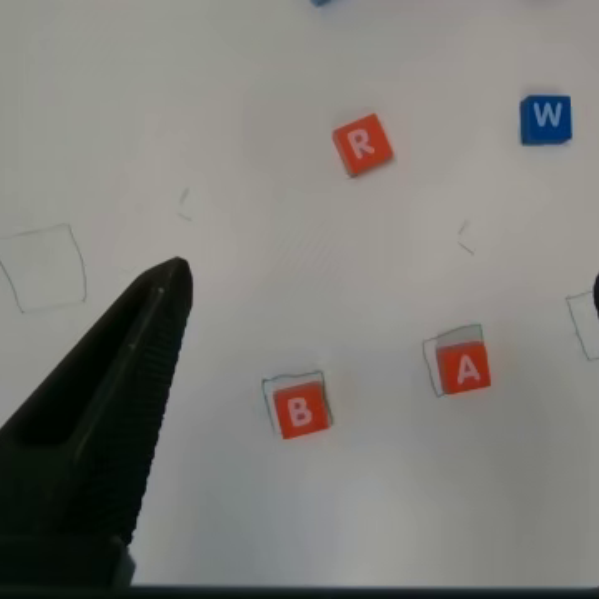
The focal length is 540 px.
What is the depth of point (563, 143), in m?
0.374
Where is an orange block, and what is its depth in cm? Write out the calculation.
Pixel: (363, 147)
Edges: (352, 123), (373, 167)
Apparent span = √((373 - 352)² + (167 - 123)²) = 49 px
True span ≈ 3.0 cm
Depth = focal length × true span / apparent span = 540 × 3.0 / 49 = 33.1 cm
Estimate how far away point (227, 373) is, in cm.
34.7
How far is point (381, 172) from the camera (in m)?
0.359
